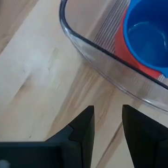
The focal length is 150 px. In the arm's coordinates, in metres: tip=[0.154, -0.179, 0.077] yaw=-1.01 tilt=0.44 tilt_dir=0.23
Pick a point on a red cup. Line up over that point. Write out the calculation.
Red cup: at (123, 44)
Where the gripper would land: (92, 105)
Offset right in the picture ~ 0.028 m
Offset up in the picture ~ 0.065 m
Picture right, in the arm's axes = (cos(yaw), sin(yaw)) = (cos(-1.01), sin(-1.01)) = (0.532, -0.847)
Picture up, in the arm's axes = (-sin(yaw), cos(yaw)) = (0.847, 0.532)
Move = offset right * picture right + offset up * picture up = 0.028 * (0.532, -0.847) + 0.065 * (0.847, 0.532) = (0.070, 0.011) m
Goal = tip + move = (0.154, -0.179) + (0.070, 0.011) = (0.224, -0.168) m
Length of the move = sqrt(0.070**2 + 0.011**2) = 0.071 m
Lined up to begin with (within 0.02 m)? 0.071 >= 0.02, so no
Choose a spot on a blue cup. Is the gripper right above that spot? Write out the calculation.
Blue cup: at (160, 34)
Where the gripper would land: (92, 105)
Offset right in the picture ~ 0.089 m
Offset up in the picture ~ 0.091 m
Picture right, in the arm's axes = (cos(yaw), sin(yaw)) = (cos(-1.01), sin(-1.01)) = (0.532, -0.847)
Picture up, in the arm's axes = (-sin(yaw), cos(yaw)) = (0.847, 0.532)
Move = offset right * picture right + offset up * picture up = 0.089 * (0.532, -0.847) + 0.091 * (0.847, 0.532) = (0.124, -0.027) m
Goal = tip + move = (0.154, -0.179) + (0.124, -0.027) = (0.278, -0.206) m
Length of the move = sqrt(0.124**2 + (-0.027)**2) = 0.127 m
Lined up (within 0.02 m)? 0.127 >= 0.02, so no
